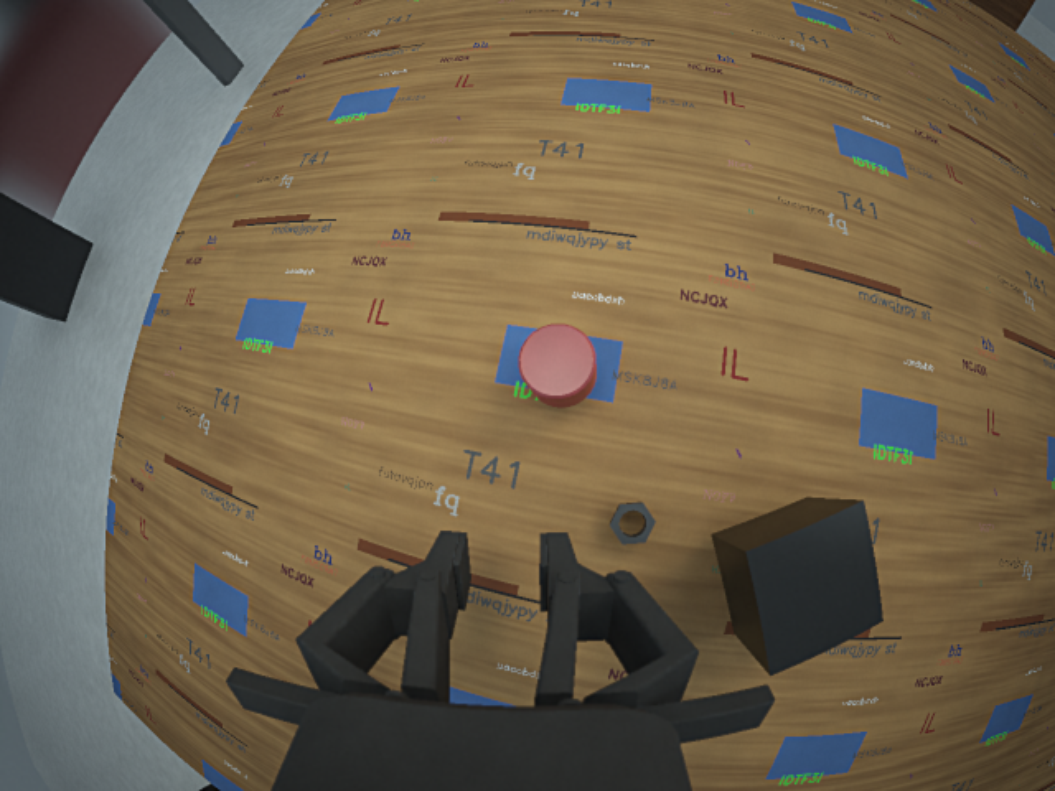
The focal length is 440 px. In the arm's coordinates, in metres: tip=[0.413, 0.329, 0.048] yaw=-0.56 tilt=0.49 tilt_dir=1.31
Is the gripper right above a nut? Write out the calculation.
Nut: pixel (642, 533)
Spot straight below the gripper: (523, 541)
Gap right in the picture ≈ 0.049 m
Gap up in the picture ≈ 0.005 m
Picture right, in the arm's axes = (cos(yaw), sin(yaw)) = (cos(-0.56), sin(-0.56)) = (0.847, -0.531)
Picture up, in the arm's axes = (-sin(yaw), cos(yaw)) = (0.531, 0.847)
Move = gap right · picture right + gap up · picture up = 0.049 · (0.847, -0.531) + 0.005 · (0.531, 0.847) = (0.044, -0.022) m
Goal = tip + move = (0.413, 0.329) + (0.044, -0.022) = (0.457, 0.307) m
Length of the move = √(0.044² + (-0.022)²) = 0.049 m
Lined up (within 0.02 m)? 0.049 ≥ 0.02, so no
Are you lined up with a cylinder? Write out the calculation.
Cylinder: pixel (557, 365)
Spot straight below the gripper: (523, 541)
Gap right in the picture ≈ 0.017 m
Gap up in the picture ≈ 0.070 m
Picture right, in the arm's axes = (cos(yaw), sin(yaw)) = (cos(-0.56), sin(-0.56)) = (0.847, -0.531)
Picture up, in the arm's axes = (-sin(yaw), cos(yaw)) = (0.531, 0.847)
Move = gap right · picture right + gap up · picture up = 0.017 · (0.847, -0.531) + 0.070 · (0.531, 0.847) = (0.052, 0.050) m
Goal = tip + move = (0.413, 0.329) + (0.052, 0.050) = (0.465, 0.379) m
Length of the move = √(0.052² + 0.050²) = 0.072 m
Lined up (within 0.02 m)? 0.072 ≥ 0.02, so no
